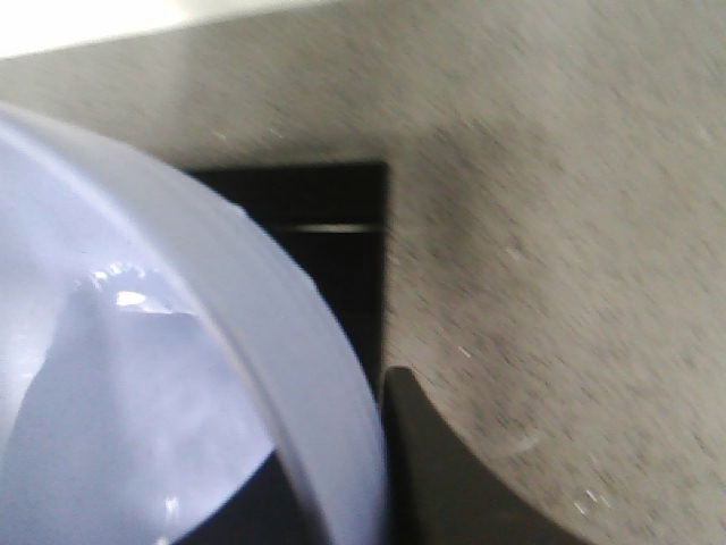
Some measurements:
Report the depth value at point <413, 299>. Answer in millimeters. 312 millimeters
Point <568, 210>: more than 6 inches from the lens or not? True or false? true
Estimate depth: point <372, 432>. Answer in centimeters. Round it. 9 centimeters
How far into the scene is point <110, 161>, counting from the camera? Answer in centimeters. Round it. 8 centimeters
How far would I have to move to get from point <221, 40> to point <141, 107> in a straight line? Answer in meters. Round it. 0.08 meters
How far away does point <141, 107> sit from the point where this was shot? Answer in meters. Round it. 0.41 meters
